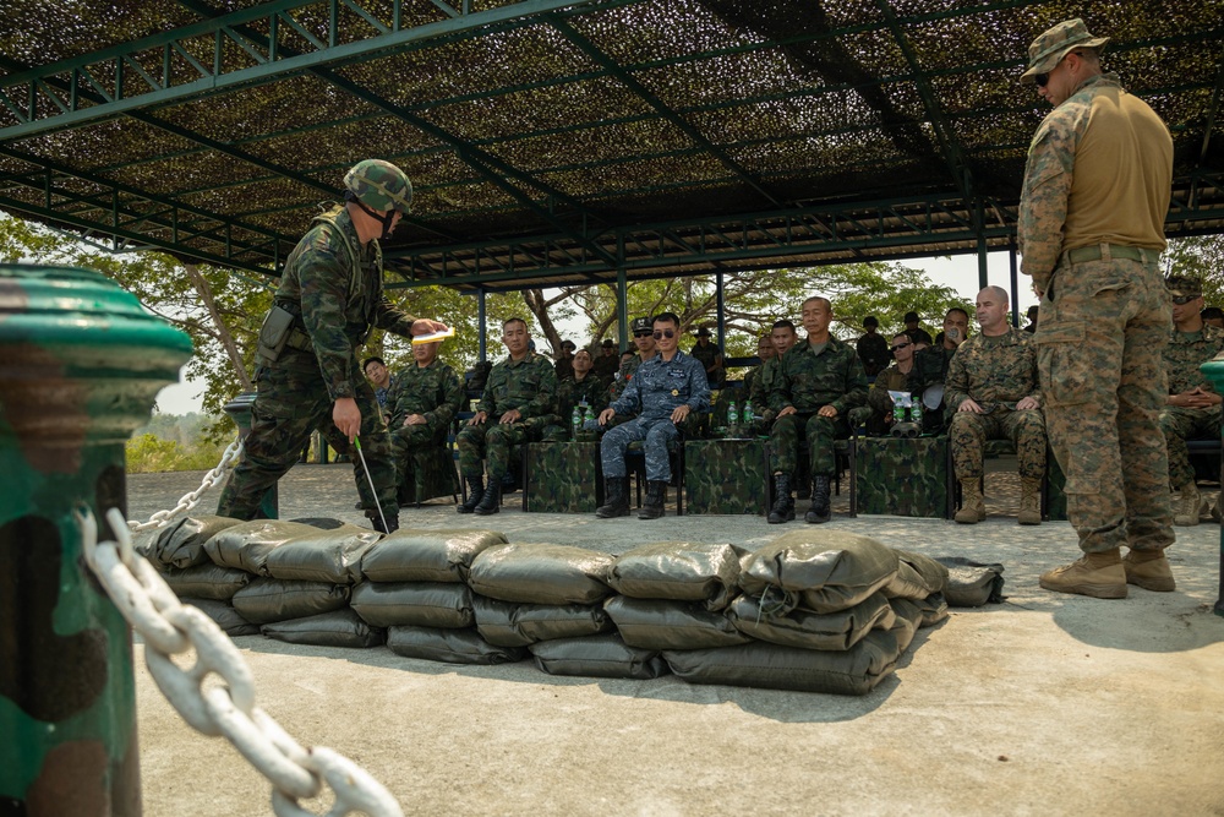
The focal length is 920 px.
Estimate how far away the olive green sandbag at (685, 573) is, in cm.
250.4
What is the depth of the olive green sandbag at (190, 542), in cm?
323.0
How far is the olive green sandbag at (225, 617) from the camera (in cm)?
316.4
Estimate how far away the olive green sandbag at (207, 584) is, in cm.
320.1
